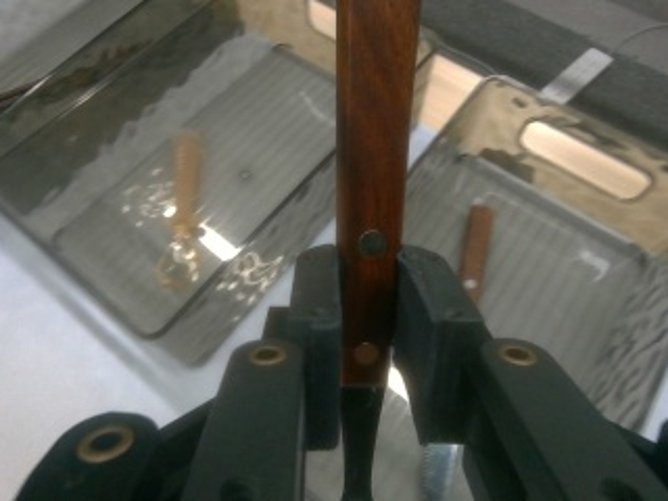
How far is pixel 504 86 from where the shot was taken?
0.291 meters

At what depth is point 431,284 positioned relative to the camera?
79mm

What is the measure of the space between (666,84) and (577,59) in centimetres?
26.2

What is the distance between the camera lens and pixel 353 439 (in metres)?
0.096

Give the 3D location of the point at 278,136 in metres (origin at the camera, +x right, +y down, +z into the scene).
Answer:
(-0.044, -0.090, 0.358)

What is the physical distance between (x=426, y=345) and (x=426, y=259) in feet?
0.064

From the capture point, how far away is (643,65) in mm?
1371

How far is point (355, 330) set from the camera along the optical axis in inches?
3.53

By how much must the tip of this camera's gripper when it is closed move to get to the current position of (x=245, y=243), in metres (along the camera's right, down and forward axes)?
(-0.053, -0.010, 0.121)

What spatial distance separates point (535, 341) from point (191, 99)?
307mm

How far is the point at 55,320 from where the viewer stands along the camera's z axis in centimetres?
29.4

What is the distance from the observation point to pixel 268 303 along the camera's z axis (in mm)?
298

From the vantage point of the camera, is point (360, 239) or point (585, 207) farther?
point (585, 207)

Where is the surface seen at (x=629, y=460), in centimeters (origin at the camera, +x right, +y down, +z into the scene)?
(3.2, 2.3, 5.0)

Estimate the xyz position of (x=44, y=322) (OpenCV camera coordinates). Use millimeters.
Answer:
(-190, 47, 294)

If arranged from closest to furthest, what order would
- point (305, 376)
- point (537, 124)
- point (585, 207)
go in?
point (305, 376), point (537, 124), point (585, 207)

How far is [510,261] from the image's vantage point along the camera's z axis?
31.5 cm

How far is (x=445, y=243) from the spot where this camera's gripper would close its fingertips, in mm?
220

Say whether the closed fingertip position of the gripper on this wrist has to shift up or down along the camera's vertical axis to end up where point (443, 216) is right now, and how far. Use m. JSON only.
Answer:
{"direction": "up", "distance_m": 0.031}

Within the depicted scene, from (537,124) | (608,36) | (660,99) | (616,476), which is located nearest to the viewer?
(616,476)

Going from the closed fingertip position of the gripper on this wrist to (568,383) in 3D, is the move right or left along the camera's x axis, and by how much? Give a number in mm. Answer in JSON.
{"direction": "right", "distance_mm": 25}

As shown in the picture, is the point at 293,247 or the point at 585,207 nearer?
the point at 293,247

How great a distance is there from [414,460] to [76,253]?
26.1 centimetres

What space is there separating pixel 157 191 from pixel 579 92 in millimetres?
1360

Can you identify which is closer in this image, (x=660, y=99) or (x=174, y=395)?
(x=174, y=395)

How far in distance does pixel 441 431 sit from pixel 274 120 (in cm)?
32.8

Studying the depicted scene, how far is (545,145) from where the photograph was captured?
30.6cm
